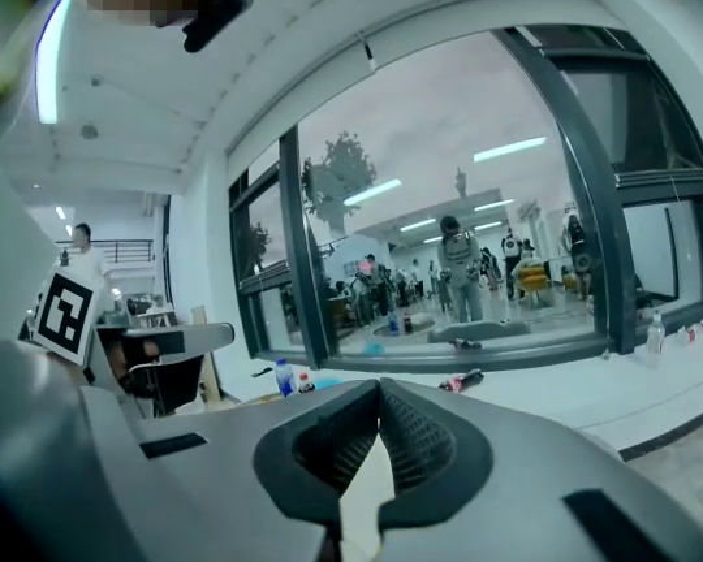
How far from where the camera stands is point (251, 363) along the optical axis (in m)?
1.857

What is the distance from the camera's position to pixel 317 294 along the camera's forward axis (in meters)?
1.427

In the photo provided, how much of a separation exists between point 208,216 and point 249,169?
632 mm

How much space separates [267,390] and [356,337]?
745 millimetres

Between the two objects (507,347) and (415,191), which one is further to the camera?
(415,191)

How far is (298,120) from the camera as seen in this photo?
1.254 meters

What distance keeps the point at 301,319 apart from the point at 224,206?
5.272 feet

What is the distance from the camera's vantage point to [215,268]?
182.6cm

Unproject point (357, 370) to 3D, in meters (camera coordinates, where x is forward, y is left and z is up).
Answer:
(1.216, -0.030, -0.580)

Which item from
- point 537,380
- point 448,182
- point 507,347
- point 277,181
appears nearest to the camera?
point 537,380

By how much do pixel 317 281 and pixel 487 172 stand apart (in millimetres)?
1342

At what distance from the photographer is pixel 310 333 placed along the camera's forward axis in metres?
1.347

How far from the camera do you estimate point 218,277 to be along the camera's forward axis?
183.6cm

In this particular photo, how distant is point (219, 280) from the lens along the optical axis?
1.845 metres

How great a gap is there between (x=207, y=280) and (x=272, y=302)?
2.305 ft

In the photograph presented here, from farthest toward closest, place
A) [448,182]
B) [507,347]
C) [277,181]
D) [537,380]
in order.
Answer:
1. [277,181]
2. [448,182]
3. [507,347]
4. [537,380]

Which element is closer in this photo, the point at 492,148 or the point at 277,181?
the point at 492,148

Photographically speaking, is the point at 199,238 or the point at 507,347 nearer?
the point at 507,347

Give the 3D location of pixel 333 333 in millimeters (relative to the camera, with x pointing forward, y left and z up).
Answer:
(1487, 139, -404)

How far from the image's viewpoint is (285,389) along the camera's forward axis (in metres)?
0.724

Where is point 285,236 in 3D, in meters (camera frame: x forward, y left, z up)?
(1.400, 0.482, 0.325)

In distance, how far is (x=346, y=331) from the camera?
5.054ft

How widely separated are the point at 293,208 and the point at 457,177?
1.136 meters
